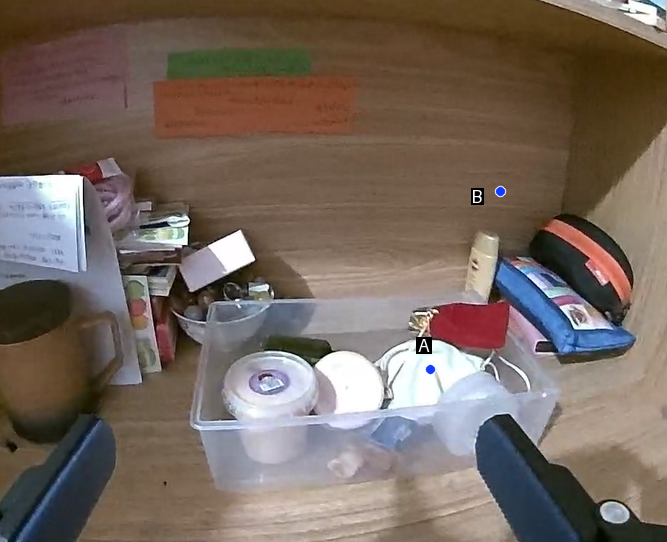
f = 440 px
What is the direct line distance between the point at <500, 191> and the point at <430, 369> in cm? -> Estimated: 30 centimeters.
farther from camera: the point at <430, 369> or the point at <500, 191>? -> The farther one is the point at <500, 191>.
